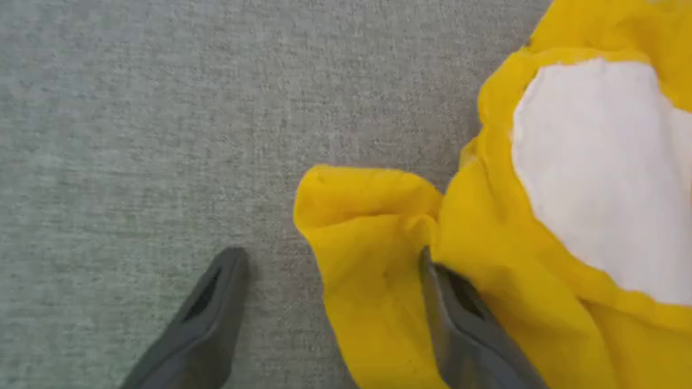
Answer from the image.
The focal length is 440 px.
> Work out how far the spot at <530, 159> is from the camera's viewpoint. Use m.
0.106
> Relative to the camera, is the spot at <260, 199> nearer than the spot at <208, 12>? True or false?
true
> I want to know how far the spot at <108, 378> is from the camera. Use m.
0.090
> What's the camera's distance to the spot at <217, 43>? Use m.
0.128
